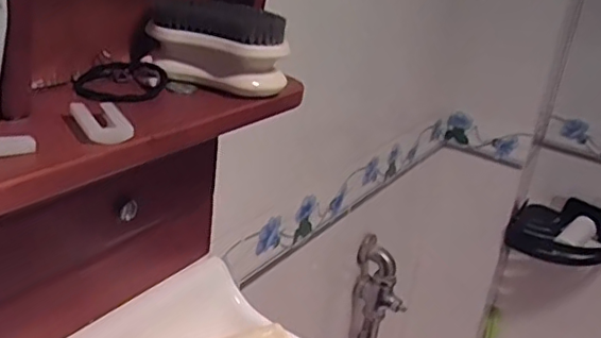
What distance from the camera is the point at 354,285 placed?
1.248 meters

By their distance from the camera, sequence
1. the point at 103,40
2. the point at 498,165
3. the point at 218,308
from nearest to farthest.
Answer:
the point at 103,40, the point at 218,308, the point at 498,165

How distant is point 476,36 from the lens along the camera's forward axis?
1.286 m

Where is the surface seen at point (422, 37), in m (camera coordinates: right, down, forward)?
(0.256, -0.276, 1.331)

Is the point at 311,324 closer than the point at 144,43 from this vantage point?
No

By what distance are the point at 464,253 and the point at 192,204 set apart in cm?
135.4

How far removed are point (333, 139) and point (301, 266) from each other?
1.518 feet

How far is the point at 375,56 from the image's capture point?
1.407 m

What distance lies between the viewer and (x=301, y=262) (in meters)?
1.246

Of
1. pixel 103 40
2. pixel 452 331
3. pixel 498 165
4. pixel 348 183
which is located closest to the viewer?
pixel 103 40

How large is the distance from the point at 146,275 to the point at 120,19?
0.235m

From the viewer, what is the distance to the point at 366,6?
1312mm

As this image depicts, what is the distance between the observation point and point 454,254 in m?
1.813

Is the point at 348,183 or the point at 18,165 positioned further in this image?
the point at 348,183

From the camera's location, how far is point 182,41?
18.79 inches

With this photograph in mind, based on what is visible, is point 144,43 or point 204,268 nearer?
point 144,43

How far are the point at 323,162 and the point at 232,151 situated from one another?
0.242 m

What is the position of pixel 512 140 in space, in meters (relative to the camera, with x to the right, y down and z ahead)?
(0.479, -0.064, 1.428)

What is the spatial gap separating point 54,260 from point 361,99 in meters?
1.084

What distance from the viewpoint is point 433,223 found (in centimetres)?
176.5

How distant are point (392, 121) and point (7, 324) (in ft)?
3.778

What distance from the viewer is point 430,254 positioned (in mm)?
1838

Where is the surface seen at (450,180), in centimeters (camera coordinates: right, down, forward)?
(38.7, 2.9, 162.7)
